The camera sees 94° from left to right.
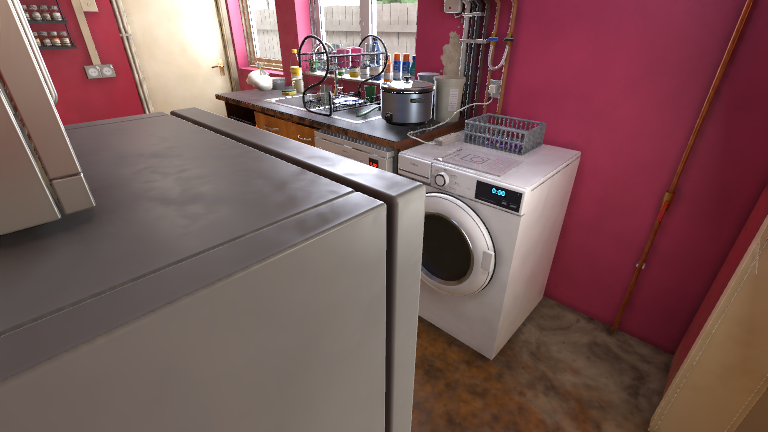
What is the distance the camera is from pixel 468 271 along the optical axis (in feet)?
4.932

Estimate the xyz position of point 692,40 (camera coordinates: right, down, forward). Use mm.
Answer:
(1112, -633, 1293)

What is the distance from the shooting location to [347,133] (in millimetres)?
1799

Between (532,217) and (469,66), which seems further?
(469,66)

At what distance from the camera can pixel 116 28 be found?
2552 mm

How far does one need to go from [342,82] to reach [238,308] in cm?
248.5

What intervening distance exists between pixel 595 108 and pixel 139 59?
344.6 centimetres

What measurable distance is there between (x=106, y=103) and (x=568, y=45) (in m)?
3.051

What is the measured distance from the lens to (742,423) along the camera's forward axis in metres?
1.274

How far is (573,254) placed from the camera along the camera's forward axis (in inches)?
73.46

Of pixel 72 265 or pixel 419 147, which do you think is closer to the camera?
pixel 72 265

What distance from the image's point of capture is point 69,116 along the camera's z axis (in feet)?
8.266

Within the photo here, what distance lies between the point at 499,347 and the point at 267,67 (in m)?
3.112

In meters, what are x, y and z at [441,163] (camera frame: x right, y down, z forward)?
(0.237, -0.217, 1.481)

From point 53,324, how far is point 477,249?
4.450 ft

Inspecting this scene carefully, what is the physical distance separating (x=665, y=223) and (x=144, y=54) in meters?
3.849

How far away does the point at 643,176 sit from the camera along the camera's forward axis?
5.044 ft

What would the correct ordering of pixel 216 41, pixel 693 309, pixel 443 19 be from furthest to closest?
pixel 216 41
pixel 443 19
pixel 693 309

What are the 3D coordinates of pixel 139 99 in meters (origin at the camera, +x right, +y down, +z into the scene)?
(-1.899, -0.905, 2.786)

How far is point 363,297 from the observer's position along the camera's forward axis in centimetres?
33.4

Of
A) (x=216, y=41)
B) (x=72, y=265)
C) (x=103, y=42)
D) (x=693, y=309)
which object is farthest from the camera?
(x=216, y=41)

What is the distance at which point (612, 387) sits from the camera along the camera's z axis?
1.548 metres

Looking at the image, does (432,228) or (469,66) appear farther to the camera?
(469,66)
